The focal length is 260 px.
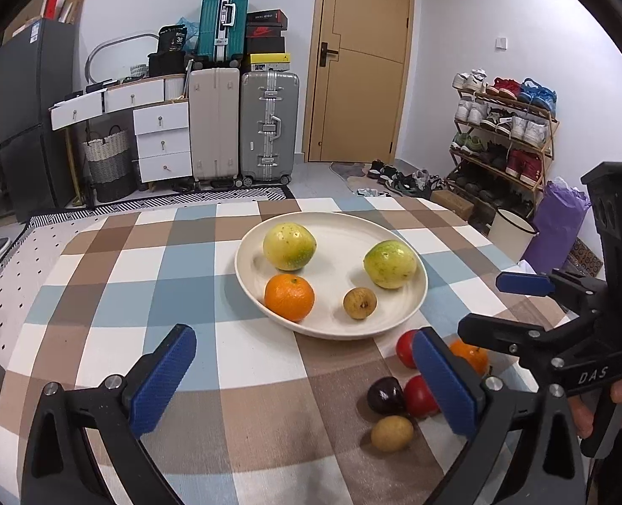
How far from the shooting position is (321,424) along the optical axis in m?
0.149

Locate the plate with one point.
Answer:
(397, 309)

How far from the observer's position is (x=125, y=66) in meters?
1.109

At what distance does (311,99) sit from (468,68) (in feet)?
4.215

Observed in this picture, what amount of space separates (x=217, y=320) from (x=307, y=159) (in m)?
2.089

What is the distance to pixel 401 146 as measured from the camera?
2.278 metres

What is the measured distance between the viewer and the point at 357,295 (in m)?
0.215

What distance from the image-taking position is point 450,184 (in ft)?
4.943

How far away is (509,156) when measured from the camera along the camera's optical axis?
1.058m

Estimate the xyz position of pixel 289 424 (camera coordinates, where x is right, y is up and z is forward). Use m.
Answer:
(-0.013, -0.115, 0.147)

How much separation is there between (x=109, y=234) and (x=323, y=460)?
14.95 inches

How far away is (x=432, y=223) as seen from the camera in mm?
419

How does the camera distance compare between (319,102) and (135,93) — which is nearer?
(135,93)

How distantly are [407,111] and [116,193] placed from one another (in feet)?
8.144

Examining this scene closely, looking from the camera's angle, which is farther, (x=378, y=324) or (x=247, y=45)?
(x=247, y=45)

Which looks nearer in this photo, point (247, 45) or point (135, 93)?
point (135, 93)

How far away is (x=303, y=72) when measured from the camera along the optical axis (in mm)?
1660

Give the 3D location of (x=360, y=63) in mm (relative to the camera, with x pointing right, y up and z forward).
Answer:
(427, 1569, 1716)
